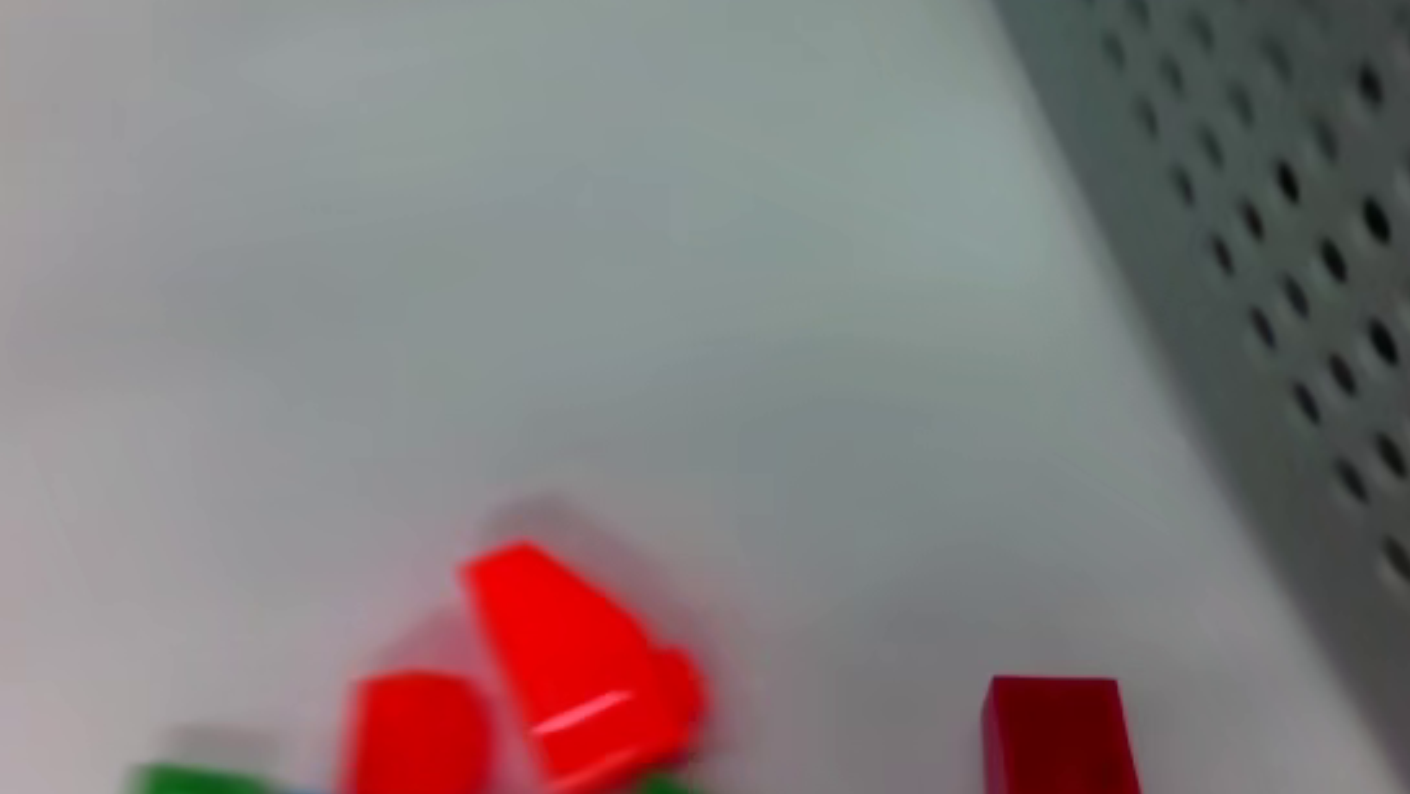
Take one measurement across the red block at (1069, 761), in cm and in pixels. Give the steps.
Real size ≈ 1.8 cm
Opposite edges: (987, 761), (1131, 761)
Apparent size = 1131 − 987 = 144 px
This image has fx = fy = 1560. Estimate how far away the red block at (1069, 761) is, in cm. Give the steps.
Distance from the camera = focal length × real size ÷ apparent size = 1560 × 1.8 ÷ 144 = 19.5 cm
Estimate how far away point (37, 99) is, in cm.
23.9
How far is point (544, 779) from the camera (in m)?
0.205
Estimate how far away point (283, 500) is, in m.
0.218
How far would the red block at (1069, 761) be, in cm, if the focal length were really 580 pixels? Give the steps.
Distance from the camera = focal length × real size ÷ apparent size = 580 × 1.8 ÷ 144 = 7.2 cm
